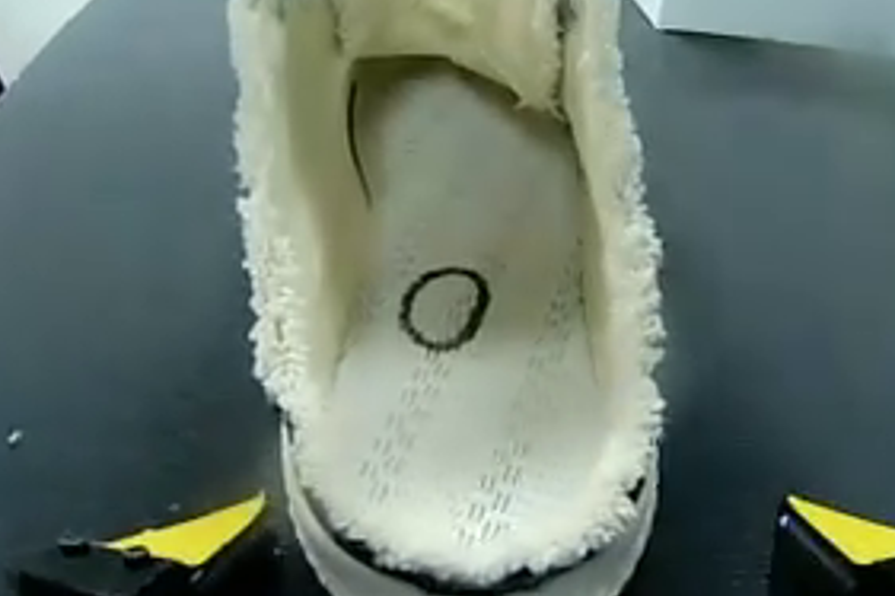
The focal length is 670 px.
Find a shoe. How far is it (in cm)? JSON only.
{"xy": [441, 154], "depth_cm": 22.5}
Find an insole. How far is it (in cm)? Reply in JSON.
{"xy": [469, 419], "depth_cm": 14.6}
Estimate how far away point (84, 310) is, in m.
0.173
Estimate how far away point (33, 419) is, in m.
0.142
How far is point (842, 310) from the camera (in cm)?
20.5
